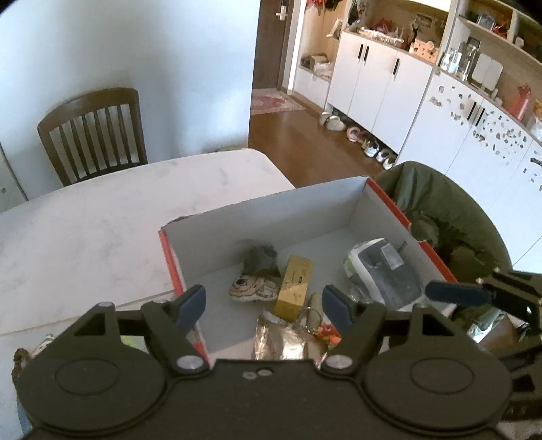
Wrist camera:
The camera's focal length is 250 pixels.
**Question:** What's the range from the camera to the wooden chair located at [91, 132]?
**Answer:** I'd estimate 81.9 cm.

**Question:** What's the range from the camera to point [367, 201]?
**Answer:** I'd estimate 34.9 cm.

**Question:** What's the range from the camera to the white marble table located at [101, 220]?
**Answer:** I'd estimate 37.2 cm.

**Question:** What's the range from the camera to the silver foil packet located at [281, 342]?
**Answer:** I'd estimate 25.6 cm.

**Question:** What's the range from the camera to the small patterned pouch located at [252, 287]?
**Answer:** I'd estimate 29.5 cm.

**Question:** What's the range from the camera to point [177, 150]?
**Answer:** I'd estimate 120.4 cm.

